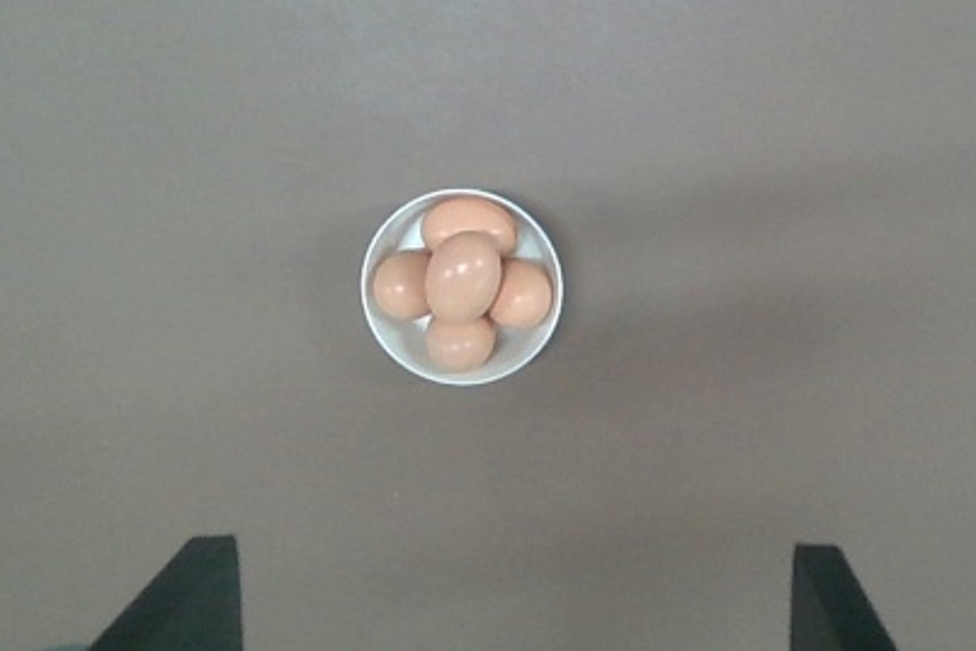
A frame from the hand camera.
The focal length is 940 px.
### Gripper pointing at the bowl @ (518, 346) with under 5 centimetres of offset from its axis?
no

### In this wrist-cam shot, is the egg @ (464, 278) right of the fingers?
no

### how far forward must the claw go to be level with the egg @ (464, 278)
Tell me briefly.
Around 38.0 centimetres to go.

### Estimate how much forward motion is left before the fingertips draw even with the bowl @ (518, 346). Tell me briefly.
Close to 40.3 centimetres.

